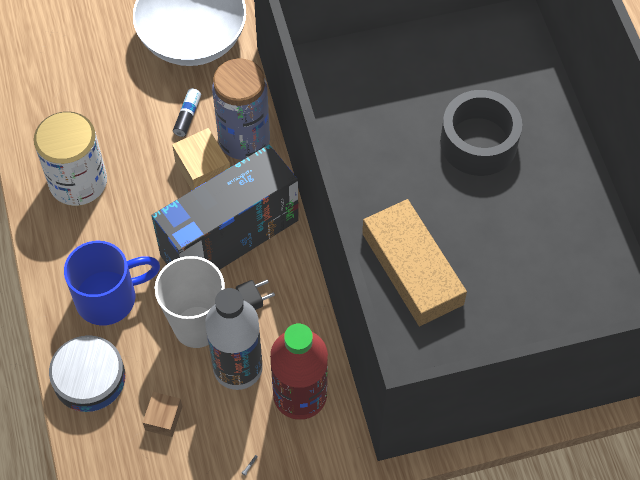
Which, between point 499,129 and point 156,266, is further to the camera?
point 499,129

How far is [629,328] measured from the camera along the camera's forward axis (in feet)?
4.46

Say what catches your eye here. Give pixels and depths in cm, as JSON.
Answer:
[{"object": "battery", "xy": [186, 112], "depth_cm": 172.5}, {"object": "jar", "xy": [241, 108], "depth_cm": 160.6}]

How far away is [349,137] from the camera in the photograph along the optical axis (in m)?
1.73

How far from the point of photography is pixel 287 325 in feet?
5.26

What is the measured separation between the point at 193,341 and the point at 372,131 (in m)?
0.38

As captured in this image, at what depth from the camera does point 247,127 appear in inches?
64.61

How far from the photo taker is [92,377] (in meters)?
1.53

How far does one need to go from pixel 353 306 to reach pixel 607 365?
11.07 inches

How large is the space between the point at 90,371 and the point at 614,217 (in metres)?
0.67

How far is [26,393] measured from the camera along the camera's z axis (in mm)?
2293

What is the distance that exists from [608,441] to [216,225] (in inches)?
39.28

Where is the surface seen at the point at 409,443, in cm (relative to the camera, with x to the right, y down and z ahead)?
(10.0, 22.8, 149.6)

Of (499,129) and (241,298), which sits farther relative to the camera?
(499,129)

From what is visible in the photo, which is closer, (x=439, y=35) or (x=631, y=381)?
(x=631, y=381)

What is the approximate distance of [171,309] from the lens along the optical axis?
5.158 feet

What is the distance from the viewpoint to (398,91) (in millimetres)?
1760

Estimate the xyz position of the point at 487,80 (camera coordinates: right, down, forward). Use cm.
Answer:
(22.2, -21.2, 176.8)
